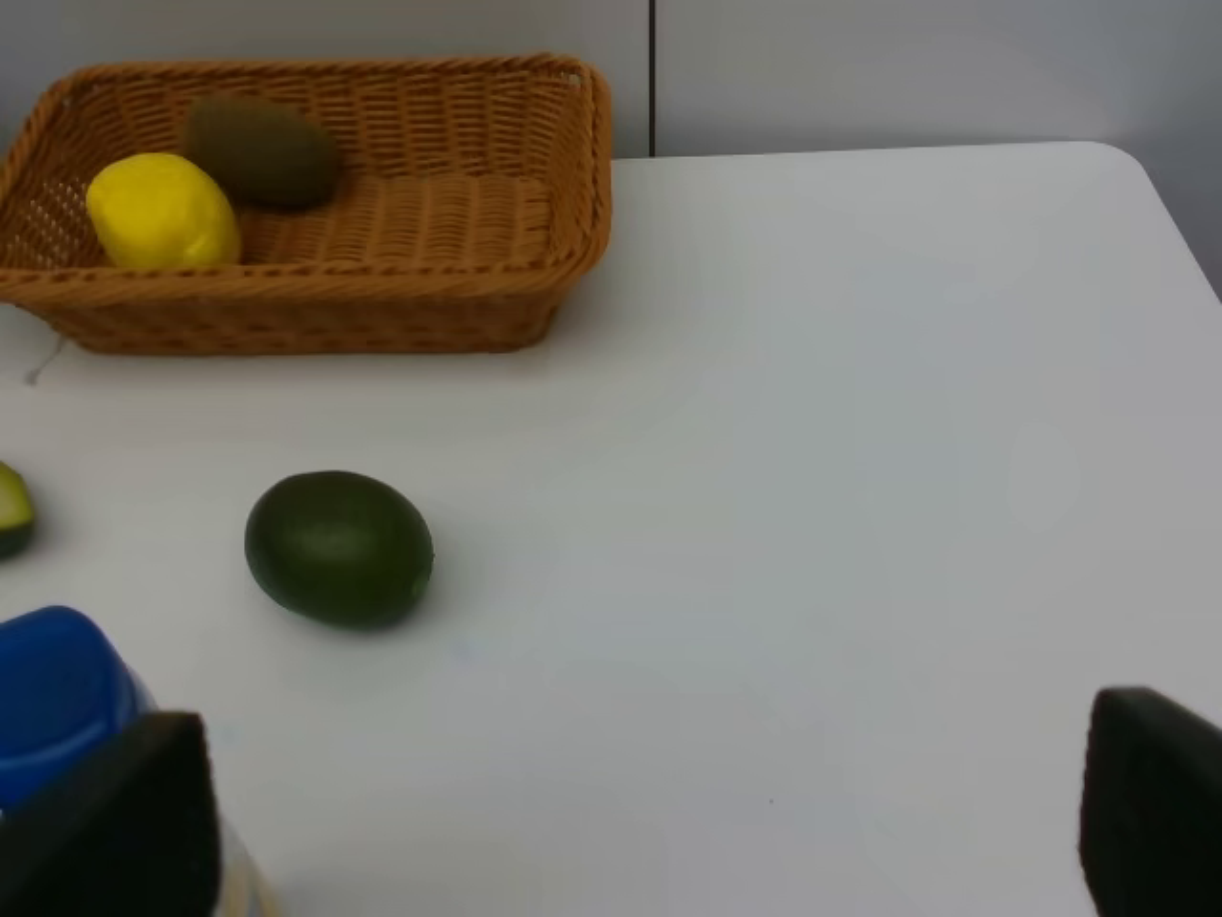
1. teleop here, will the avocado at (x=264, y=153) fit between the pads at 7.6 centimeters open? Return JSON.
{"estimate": true}
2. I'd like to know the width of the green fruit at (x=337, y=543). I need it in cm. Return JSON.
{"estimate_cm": 7.0}
